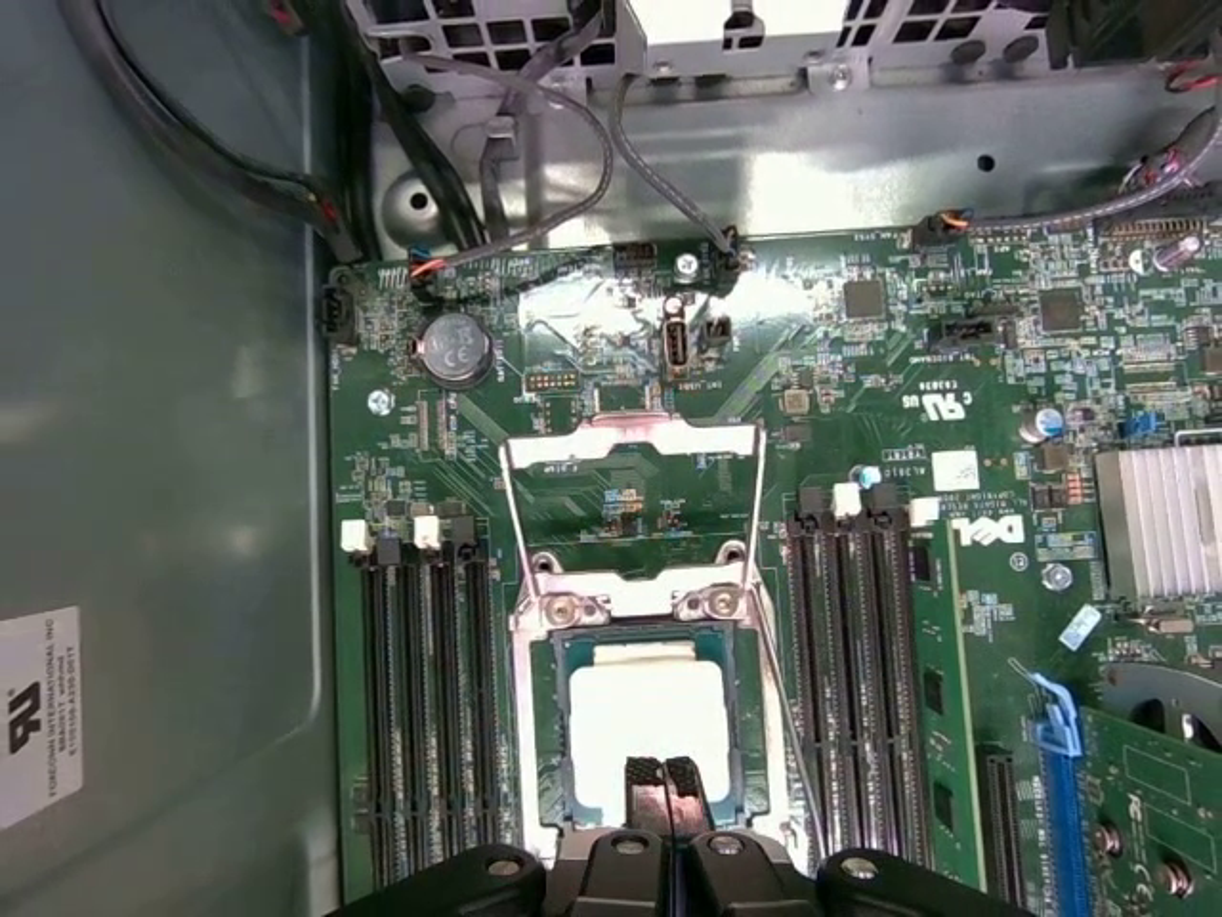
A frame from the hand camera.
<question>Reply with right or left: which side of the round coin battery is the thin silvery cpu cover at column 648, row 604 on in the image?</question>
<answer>right</answer>
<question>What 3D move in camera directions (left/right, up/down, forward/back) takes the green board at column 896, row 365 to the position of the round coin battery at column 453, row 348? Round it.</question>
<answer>left 13 cm, up 0 cm, back 0 cm</answer>
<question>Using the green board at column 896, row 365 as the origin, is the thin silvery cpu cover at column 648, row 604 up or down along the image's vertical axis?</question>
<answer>down</answer>
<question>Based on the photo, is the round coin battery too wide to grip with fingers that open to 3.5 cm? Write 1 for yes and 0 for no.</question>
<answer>0</answer>
